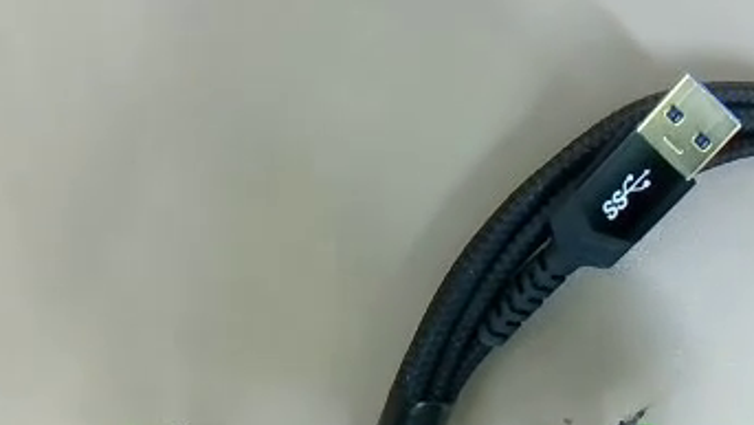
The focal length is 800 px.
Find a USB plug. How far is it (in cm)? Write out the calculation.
Location: (651, 168)
Endpoints: (557, 261), (717, 101)
Size in pixels = sqrt((717 - 557)^2 + (261 - 101)^2) = 226 px
Actual size ≈ 3.6 cm
Depth = focal length * actual size / size in pixels = 800 * 3.6 / 226 = 12.7 cm
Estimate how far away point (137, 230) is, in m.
0.147
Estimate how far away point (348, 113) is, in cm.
14.2
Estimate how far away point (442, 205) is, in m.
0.146
